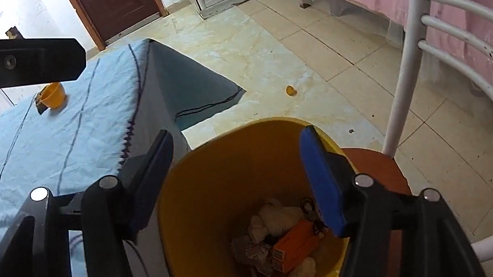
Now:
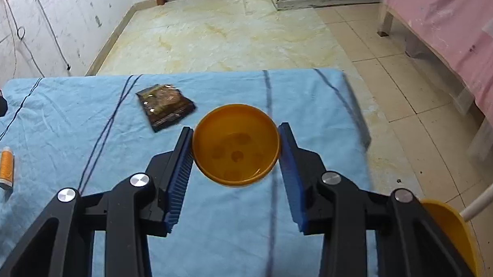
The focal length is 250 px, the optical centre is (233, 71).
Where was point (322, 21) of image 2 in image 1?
[246, 15]
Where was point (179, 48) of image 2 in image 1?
hidden
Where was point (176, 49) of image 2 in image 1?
hidden
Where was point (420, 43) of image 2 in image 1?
[341, 0]
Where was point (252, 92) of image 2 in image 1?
[88, 72]
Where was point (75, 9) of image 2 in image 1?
hidden
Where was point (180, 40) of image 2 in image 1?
hidden
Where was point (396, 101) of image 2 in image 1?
[329, 60]
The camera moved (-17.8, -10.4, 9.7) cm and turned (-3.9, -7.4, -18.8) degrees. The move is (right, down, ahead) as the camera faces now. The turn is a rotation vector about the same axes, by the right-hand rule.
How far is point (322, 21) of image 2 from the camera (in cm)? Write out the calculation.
Match in image 1: (246, 15)
Lens distortion: too large to triangulate
Depth by eye: about 186.0 cm
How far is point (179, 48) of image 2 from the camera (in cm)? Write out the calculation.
Match in image 1: hidden, so can't triangulate
Depth by eye: about 181.7 cm
